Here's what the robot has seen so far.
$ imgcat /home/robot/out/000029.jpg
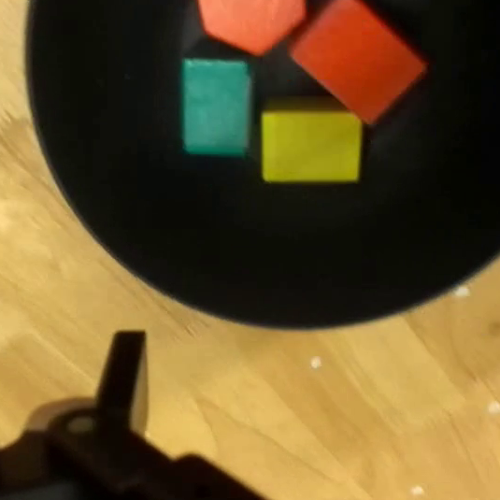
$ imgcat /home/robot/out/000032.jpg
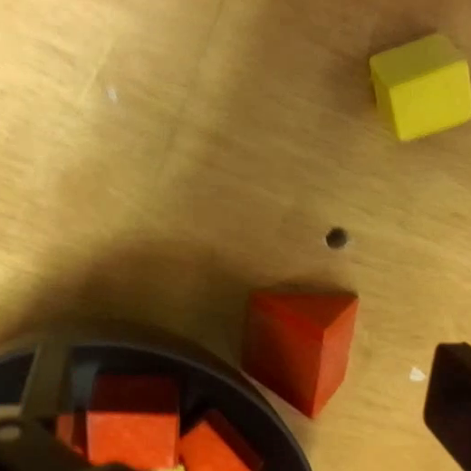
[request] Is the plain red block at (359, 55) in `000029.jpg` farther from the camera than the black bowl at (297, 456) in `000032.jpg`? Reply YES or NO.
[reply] NO.
